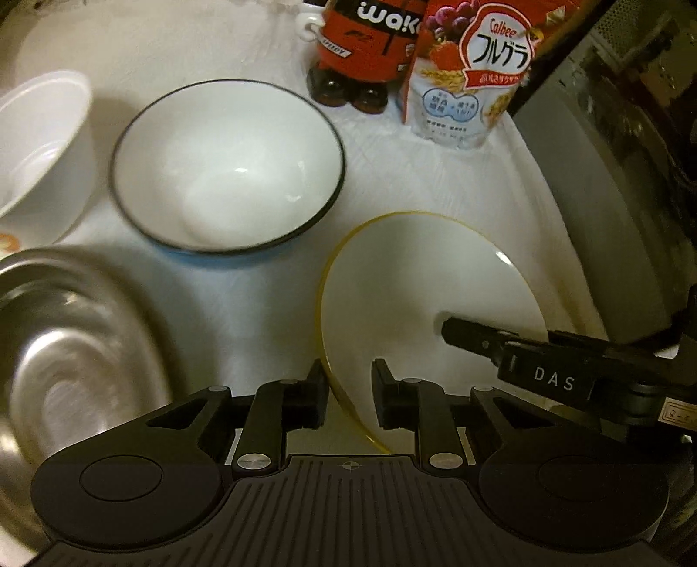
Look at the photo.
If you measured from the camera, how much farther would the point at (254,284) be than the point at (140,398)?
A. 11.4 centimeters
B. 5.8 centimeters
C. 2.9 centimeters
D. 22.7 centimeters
B

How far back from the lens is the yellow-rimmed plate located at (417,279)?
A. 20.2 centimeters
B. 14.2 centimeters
A

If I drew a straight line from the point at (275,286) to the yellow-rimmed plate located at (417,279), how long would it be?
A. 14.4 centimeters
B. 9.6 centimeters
B

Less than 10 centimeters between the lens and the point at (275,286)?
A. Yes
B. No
B

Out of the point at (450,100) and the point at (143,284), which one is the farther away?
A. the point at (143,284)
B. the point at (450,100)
B

